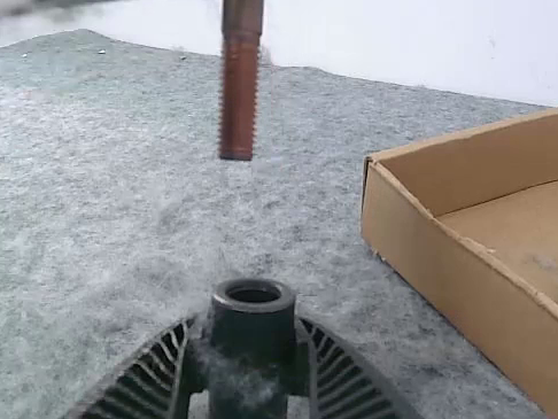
Input: I want to know how far the point at (441, 394) is from the camera.
Output: about 17.1cm
Input: Pick the farther one: the black sleeve at (250, 310) or the point at (424, 28).
Output: the point at (424, 28)
Input: What is the distance between the point at (419, 323) and the black sleeve at (250, 310), measured point to point?
Output: about 11.3cm
Input: Q: distance between the point at (316, 48) and the point at (424, 28)?
Output: about 9.9cm
Input: What's the depth of the point at (316, 48) in this frame?
Output: about 46.2cm
Input: What's the depth of the point at (390, 209) in this frame?
Output: about 20.6cm
Input: Which is at a greater distance from the camera, the point at (419, 323) or the point at (415, 82)?
Output: the point at (415, 82)
Input: Depth to the point at (343, 173), please.
Output: about 30.4cm
